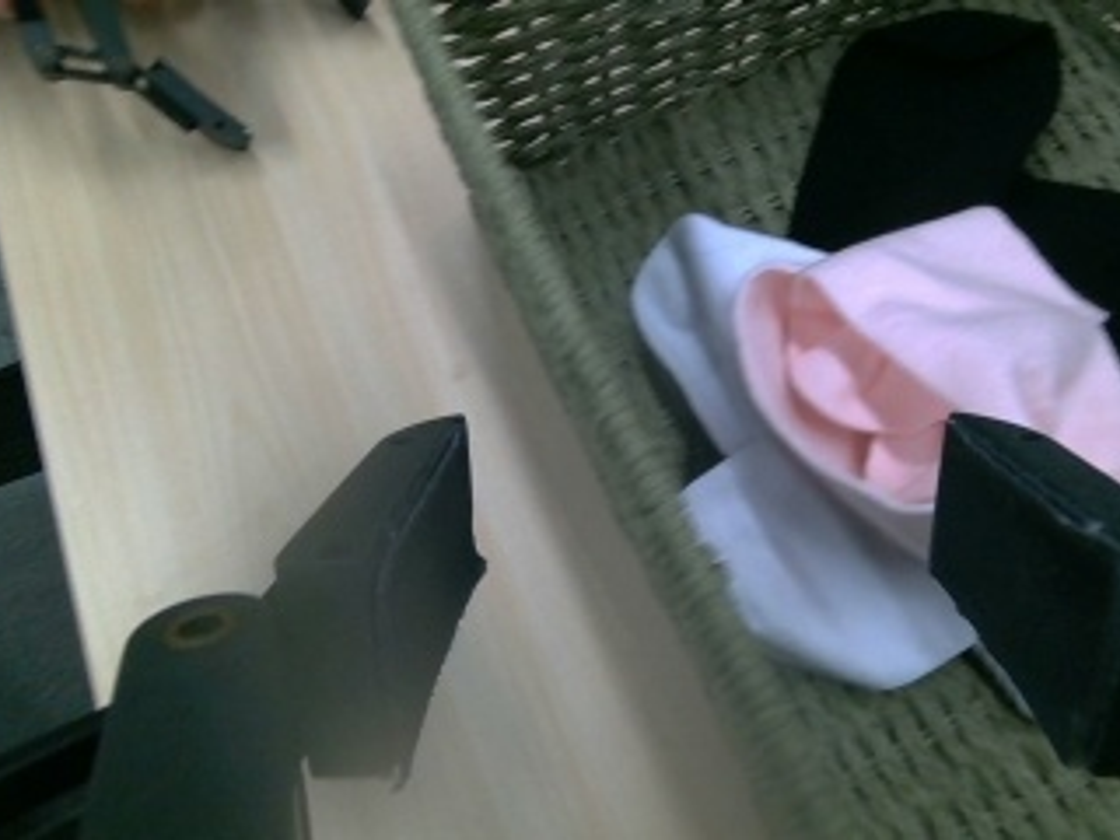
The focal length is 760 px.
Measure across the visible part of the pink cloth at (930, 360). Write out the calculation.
True size ≈ 10.4 cm
Opposite edges: (745, 369), (1112, 353)
Size in the image = √((1112 - 745)² + (369 - 353)²) = 367 px
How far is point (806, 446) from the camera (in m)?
0.209
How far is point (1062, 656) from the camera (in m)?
0.075
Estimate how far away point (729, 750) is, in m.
0.227
